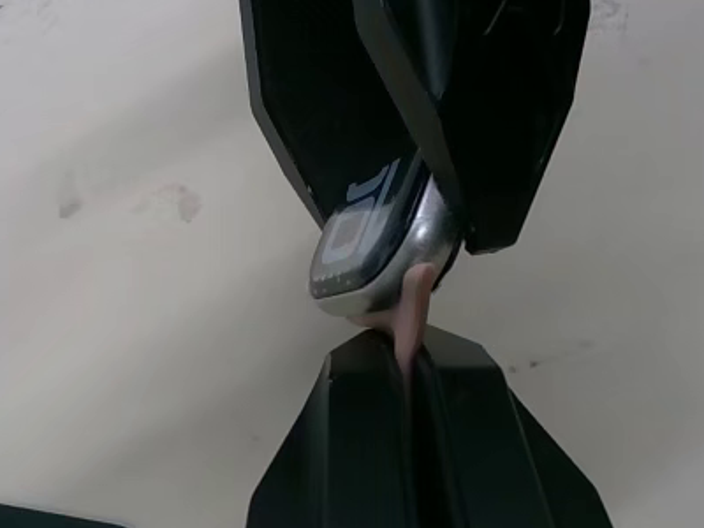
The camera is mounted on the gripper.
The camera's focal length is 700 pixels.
the point at (284,95) depth from viewpoint (centimeters) = 11
the point at (389,374) observed depth (centimeters) = 8
the point at (699,430) distance to camera (centimeters) = 13
the point at (338,278) depth (from camera) (centimeters) = 9
direct distance the point at (389,374)–the point at (699,430) (centimeters) = 8
the point at (249,23)/the point at (115,506) farther from lens = point at (115,506)
